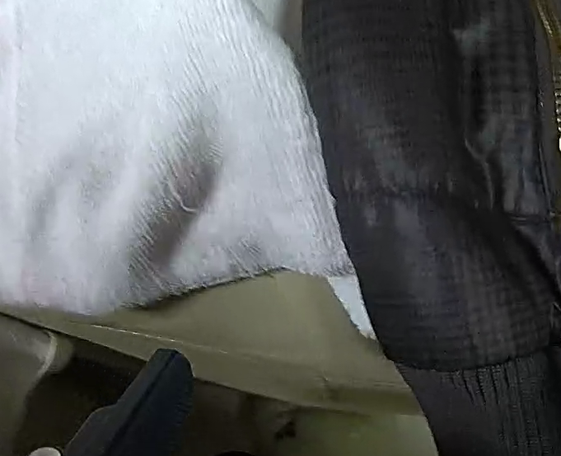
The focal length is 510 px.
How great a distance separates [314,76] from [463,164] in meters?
0.044

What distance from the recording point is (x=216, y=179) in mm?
142

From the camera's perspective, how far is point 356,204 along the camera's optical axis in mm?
117

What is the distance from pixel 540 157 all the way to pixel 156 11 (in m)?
0.129

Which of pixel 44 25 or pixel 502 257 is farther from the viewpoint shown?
pixel 44 25

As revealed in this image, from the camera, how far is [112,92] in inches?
6.01

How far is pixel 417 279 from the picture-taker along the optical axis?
0.110 meters

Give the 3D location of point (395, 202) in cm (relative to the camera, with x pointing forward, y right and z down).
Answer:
(11.2, 2.6, -0.6)

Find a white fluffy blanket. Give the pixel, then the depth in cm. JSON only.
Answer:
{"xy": [50, 44], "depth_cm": 16.5}

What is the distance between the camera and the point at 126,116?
14.9cm

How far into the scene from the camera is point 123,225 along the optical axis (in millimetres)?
148

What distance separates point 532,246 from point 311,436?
0.395 metres

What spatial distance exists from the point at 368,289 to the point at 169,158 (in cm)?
6.7

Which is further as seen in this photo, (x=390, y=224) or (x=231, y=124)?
(x=231, y=124)

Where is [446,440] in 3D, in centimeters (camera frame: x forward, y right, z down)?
(11.1, 3.9, 5.2)

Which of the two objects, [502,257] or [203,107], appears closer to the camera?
[502,257]

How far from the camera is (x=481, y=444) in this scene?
106 millimetres

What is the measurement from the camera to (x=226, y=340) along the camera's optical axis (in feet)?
0.580
